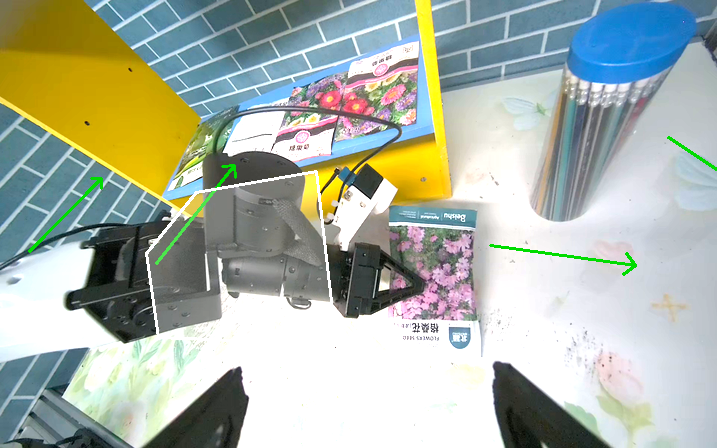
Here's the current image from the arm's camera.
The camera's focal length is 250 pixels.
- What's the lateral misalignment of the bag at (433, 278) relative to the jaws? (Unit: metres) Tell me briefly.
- Probably 0.085 meters to the right.
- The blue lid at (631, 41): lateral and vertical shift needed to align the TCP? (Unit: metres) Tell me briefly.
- About 0.196 meters to the right and 0.123 meters up.
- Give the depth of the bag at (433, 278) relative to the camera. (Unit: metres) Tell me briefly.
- That's 0.306 meters.
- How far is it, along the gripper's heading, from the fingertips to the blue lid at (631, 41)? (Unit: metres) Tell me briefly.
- 0.163 meters forward.
